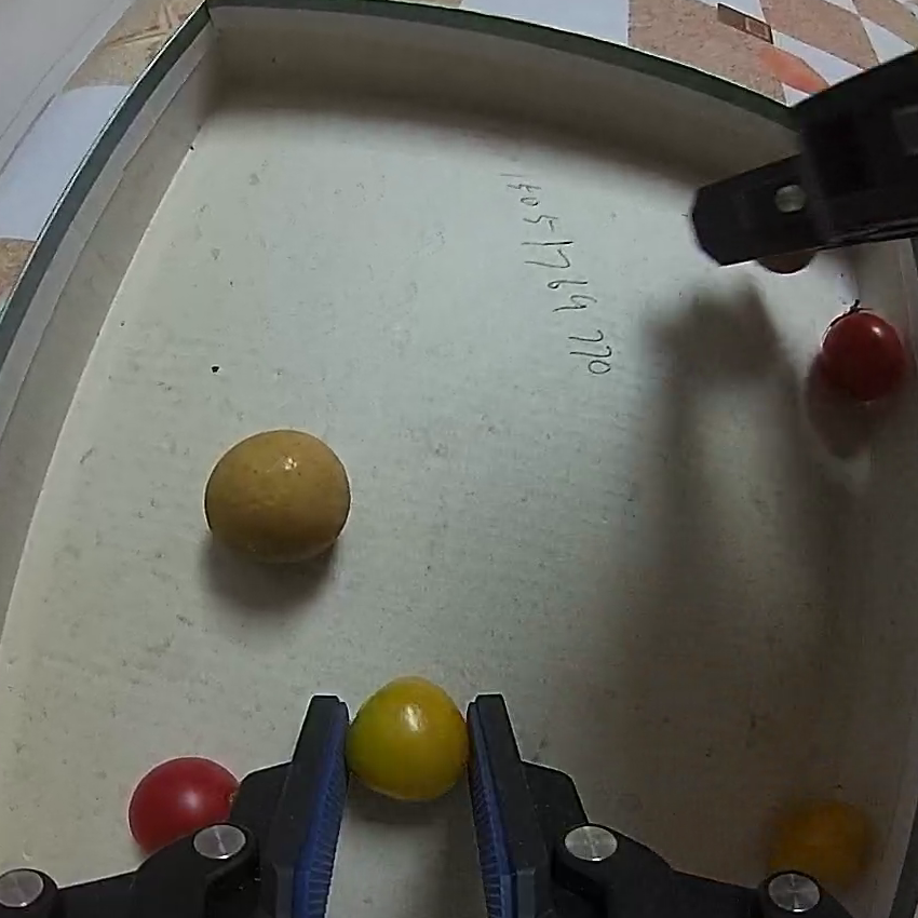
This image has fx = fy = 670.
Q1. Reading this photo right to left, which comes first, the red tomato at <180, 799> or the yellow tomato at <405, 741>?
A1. The yellow tomato

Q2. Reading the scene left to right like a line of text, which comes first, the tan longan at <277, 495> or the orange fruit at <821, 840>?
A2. The tan longan

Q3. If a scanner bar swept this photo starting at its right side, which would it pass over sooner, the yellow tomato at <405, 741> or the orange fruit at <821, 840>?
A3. The orange fruit

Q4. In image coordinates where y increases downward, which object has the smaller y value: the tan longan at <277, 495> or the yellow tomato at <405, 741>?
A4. The tan longan

